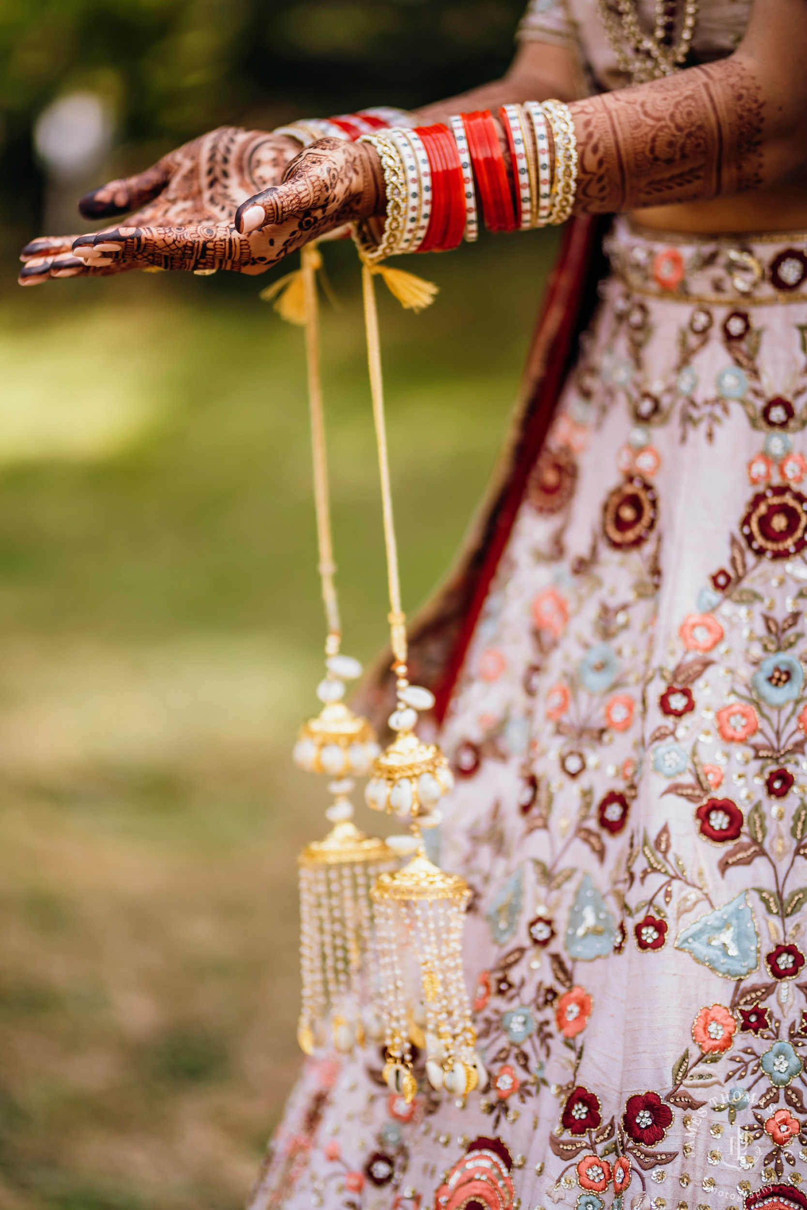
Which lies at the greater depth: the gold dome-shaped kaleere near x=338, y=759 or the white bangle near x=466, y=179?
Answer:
The gold dome-shaped kaleere, by depth.
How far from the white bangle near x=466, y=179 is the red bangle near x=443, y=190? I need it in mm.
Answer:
Roughly 12 millimetres.
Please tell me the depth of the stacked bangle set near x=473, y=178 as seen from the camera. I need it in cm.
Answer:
Approximately 83.7 centimetres.
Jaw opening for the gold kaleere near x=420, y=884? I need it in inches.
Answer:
Just about 1.7 inches.
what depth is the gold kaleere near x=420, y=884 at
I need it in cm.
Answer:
Estimated at 90.4 centimetres.
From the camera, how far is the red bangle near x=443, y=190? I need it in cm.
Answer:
Looks like 83.2 centimetres.
